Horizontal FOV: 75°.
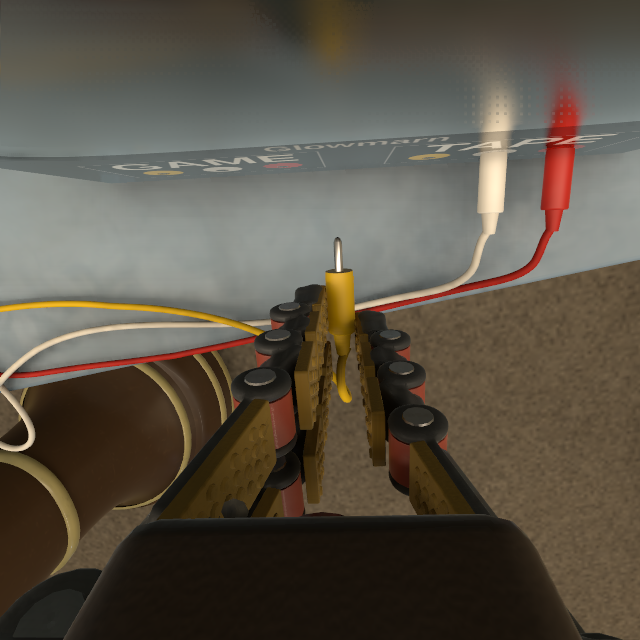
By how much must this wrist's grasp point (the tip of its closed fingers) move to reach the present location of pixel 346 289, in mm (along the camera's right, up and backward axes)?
(2, 24, -3)

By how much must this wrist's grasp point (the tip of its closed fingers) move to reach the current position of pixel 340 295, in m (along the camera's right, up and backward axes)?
(-0.001, 0.022, -0.003)

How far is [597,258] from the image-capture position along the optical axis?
24.3 centimetres

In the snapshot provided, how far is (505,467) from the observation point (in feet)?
3.968

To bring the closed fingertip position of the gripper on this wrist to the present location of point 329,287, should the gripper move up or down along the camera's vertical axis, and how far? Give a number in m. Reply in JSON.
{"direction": "up", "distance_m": 0.025}

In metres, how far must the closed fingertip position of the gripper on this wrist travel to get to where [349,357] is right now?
1.000

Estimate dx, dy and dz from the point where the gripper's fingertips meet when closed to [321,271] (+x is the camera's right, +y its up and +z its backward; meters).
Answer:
(-0.008, 0.042, -0.088)

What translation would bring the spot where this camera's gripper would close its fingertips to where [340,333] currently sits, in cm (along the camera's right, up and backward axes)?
(0.0, 0.6, -0.8)

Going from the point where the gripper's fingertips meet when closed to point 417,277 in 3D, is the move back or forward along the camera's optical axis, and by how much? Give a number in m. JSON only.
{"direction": "forward", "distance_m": 0.085}

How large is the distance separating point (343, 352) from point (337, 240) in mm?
48

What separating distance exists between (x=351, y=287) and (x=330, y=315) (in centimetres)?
1.5

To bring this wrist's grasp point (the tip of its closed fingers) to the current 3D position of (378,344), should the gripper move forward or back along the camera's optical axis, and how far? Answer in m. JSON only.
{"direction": "back", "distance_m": 0.020}

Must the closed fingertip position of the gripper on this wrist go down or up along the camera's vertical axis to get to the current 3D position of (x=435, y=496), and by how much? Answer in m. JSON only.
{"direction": "down", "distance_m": 0.025}

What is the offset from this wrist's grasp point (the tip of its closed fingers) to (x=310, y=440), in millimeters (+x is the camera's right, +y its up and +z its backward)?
(-12, -23, 47)

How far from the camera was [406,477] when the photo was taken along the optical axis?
0.104 m

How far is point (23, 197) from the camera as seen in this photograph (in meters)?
0.258

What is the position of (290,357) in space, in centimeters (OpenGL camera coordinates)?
(-0.8, -1.0, -11.5)

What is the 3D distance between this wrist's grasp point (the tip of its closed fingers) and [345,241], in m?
0.102

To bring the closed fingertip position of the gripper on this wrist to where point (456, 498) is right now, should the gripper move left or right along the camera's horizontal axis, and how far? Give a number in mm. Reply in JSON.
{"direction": "right", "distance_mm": 17}
